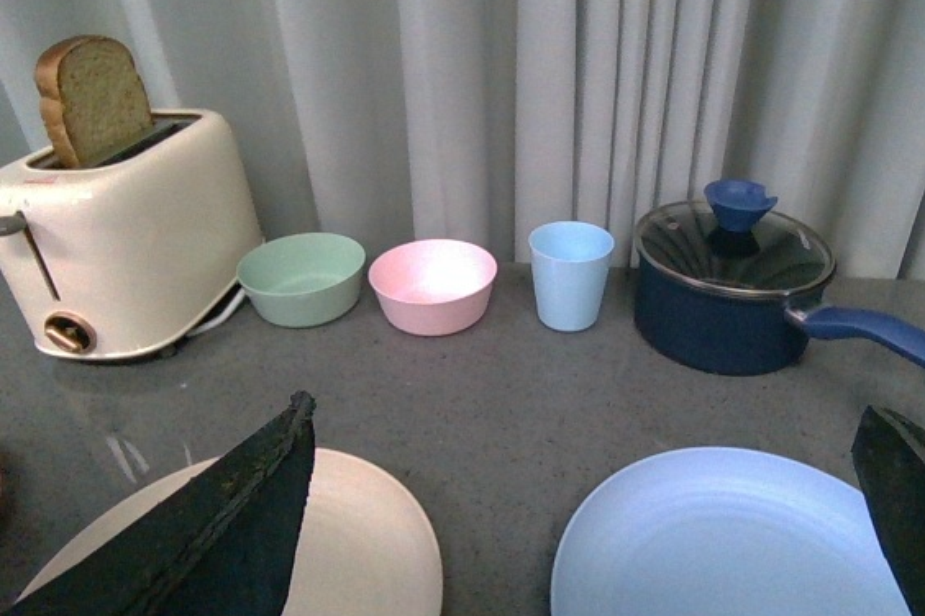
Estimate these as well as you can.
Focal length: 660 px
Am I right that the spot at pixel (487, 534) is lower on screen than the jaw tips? Yes
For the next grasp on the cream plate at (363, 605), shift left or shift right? Left
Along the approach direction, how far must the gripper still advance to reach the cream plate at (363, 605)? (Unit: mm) 138 millimeters
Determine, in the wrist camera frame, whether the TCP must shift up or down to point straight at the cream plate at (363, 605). Down
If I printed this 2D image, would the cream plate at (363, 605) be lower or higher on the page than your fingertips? Lower
